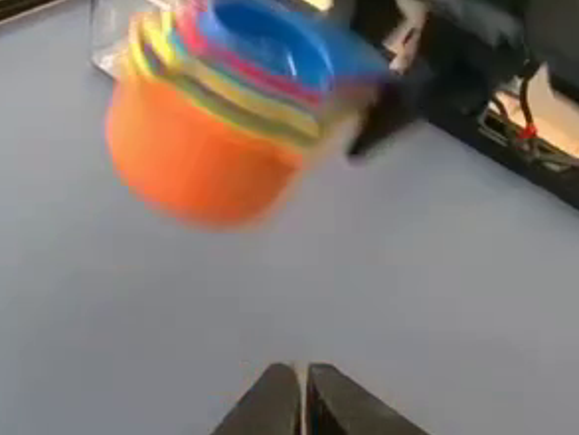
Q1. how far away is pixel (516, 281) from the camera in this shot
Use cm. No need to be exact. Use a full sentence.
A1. Seen from the camera, pixel (516, 281) lies at a depth of 53 centimetres.

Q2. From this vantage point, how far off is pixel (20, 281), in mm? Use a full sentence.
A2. Pixel (20, 281) is at a depth of 338 millimetres.

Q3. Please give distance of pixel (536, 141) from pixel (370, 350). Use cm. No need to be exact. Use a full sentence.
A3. Measured in 3D, the distance from pixel (536, 141) to pixel (370, 350) is 39 centimetres.

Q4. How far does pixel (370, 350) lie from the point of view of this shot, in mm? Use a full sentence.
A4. In this image, the depth of pixel (370, 350) is roughly 407 millimetres.

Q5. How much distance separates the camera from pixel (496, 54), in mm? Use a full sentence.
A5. Pixel (496, 54) lies at roughly 281 millimetres from the camera.

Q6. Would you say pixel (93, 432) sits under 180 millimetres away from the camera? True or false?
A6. False.

